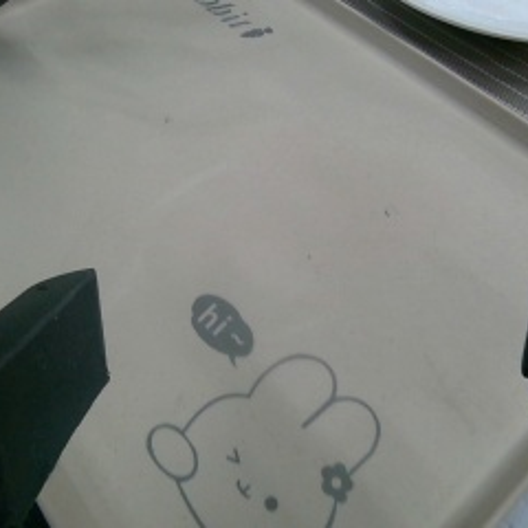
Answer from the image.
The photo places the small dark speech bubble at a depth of 196 mm.
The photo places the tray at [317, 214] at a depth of 224 mm.
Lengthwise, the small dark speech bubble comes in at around 32 mm.
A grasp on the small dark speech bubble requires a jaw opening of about 17 mm.
